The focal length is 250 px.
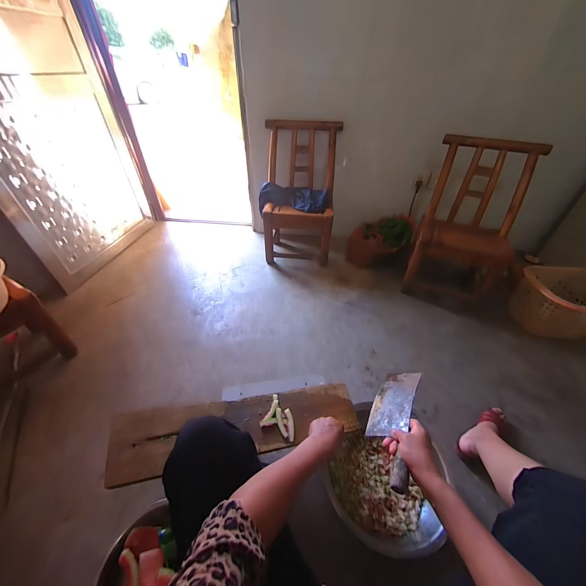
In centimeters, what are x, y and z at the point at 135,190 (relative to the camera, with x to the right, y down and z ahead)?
(-104.9, -68.7, 168.0)

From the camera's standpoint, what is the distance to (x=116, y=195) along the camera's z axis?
153.9cm

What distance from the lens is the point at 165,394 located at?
0.92 m

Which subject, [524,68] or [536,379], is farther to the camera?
[524,68]

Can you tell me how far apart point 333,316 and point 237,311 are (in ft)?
1.56

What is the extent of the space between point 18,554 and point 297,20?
7.202 feet

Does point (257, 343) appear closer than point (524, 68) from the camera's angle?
Yes

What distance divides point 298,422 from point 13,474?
0.87 m

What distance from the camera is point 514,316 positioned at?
48.99 inches

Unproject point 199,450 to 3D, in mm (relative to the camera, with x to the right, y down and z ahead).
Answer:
(-168, 283, 451)

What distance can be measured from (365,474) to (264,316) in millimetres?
731

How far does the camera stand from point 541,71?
4.645 feet

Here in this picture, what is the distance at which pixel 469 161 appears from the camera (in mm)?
1176

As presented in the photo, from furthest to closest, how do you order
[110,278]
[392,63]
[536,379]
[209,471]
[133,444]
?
[392,63], [110,278], [536,379], [133,444], [209,471]

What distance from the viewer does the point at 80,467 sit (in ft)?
2.46

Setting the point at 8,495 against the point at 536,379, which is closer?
the point at 8,495

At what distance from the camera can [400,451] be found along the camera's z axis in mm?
484

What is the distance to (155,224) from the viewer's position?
1.83m

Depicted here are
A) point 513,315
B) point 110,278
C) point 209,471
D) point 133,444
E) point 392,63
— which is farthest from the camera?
point 392,63

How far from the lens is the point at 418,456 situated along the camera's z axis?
0.46 m

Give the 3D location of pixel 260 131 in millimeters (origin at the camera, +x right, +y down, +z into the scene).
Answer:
(-184, -928, 1441)

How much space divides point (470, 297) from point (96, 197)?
6.982 feet

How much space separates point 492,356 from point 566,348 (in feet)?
0.93
